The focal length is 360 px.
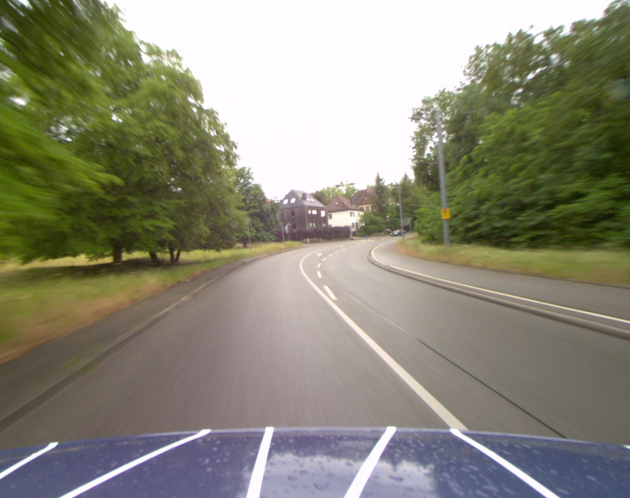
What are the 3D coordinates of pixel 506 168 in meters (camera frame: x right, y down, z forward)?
(11.83, -5.05, 24.55)

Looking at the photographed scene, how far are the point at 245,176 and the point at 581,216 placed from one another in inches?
1782

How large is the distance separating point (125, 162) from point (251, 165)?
44640 mm

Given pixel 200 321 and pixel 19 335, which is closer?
pixel 19 335

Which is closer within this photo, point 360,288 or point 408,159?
point 360,288

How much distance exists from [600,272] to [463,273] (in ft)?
16.4

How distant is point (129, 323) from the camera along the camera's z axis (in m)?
7.08

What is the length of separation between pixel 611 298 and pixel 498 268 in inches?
217

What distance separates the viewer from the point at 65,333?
5.95m

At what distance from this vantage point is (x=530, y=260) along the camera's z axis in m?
12.7

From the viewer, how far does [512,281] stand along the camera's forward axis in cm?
1231

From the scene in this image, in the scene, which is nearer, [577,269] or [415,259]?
[577,269]

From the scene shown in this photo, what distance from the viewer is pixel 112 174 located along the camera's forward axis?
529 inches

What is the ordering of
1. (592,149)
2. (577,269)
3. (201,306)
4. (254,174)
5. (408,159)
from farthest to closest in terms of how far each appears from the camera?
(254,174) > (408,159) > (592,149) > (577,269) > (201,306)

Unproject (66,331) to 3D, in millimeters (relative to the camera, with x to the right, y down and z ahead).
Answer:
(-4594, 1508, 6104)

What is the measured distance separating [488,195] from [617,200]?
544 centimetres

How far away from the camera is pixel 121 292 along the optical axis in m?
8.72

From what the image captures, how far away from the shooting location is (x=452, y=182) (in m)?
30.0

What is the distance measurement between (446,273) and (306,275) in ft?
20.0

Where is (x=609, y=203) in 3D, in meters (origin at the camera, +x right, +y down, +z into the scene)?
(11.46, -1.79, 15.92)

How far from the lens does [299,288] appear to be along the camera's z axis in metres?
12.8

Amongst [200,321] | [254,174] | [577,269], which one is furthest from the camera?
[254,174]

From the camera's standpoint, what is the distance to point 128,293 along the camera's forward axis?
29.6 ft
